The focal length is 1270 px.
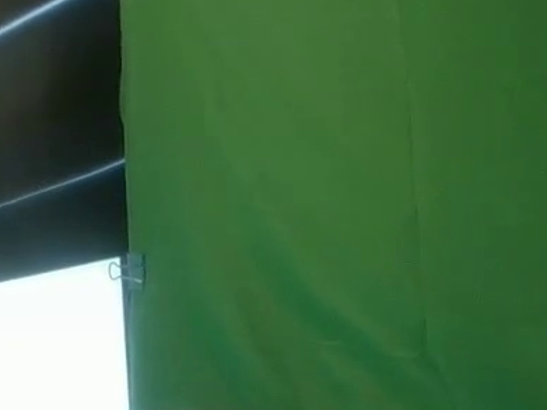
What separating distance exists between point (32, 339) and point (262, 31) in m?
0.541

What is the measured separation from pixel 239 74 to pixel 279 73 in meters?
0.042

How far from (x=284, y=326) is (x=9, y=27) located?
1.468 feet

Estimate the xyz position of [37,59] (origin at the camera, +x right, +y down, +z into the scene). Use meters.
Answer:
(-0.234, -0.144, 1.268)

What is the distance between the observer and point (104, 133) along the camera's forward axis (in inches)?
47.17

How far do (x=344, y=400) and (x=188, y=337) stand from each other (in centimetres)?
17.4

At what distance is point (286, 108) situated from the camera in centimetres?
97.7

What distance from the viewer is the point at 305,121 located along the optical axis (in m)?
0.965

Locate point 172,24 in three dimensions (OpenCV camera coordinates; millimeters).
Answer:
(-83, -149, 1053)

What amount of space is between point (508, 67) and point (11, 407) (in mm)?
757

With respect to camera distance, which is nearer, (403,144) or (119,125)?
(403,144)

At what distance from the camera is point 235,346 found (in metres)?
1.038

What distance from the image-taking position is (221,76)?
1020 mm

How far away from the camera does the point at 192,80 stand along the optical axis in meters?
1.043

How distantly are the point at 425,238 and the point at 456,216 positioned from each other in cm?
3.2

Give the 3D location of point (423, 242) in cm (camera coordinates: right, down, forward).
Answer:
(10.7, 2.7, 90.0)

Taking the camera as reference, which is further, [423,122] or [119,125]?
[119,125]

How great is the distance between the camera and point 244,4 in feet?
3.274

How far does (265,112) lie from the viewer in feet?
3.254

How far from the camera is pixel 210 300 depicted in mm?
1054
